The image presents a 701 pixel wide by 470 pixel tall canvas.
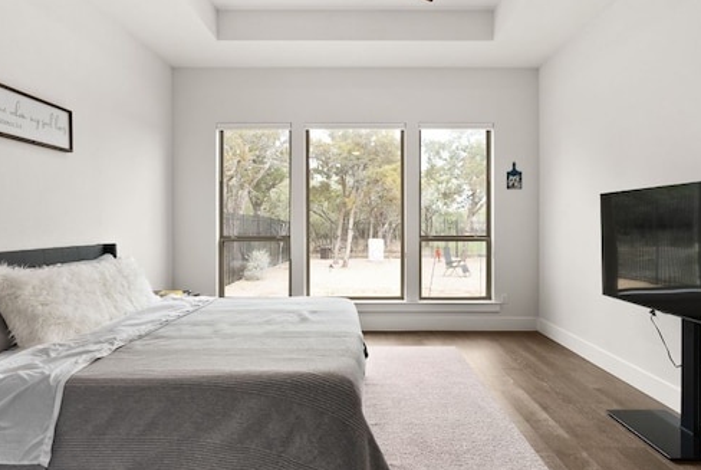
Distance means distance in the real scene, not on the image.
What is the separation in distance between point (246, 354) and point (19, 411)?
830 mm

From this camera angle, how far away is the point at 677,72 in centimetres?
315

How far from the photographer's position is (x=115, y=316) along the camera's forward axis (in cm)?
295

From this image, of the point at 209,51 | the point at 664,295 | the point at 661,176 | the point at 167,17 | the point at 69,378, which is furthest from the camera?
the point at 209,51

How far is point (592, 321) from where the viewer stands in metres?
4.24

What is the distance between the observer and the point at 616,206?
10.7ft

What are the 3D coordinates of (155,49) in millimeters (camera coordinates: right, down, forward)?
(-1874, -1786, 4814)

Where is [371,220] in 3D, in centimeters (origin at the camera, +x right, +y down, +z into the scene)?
(23, -16, 557)

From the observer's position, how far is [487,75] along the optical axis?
5.37 m

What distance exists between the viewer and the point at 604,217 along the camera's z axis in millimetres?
3438

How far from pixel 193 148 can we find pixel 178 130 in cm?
25

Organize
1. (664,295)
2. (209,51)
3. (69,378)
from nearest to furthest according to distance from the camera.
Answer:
(69,378)
(664,295)
(209,51)

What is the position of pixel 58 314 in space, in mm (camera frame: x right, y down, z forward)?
(-1444, 390, 2477)

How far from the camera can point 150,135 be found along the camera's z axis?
4.80 meters

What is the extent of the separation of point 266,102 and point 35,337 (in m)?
3.63

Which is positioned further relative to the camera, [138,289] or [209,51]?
[209,51]

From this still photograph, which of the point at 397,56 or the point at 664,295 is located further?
the point at 397,56

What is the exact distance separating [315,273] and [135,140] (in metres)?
2.27

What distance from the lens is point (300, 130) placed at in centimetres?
539

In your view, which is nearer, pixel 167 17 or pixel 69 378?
pixel 69 378

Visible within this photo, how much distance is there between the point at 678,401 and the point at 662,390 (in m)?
0.16

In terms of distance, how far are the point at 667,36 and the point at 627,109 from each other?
0.59m

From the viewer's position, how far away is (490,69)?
537cm
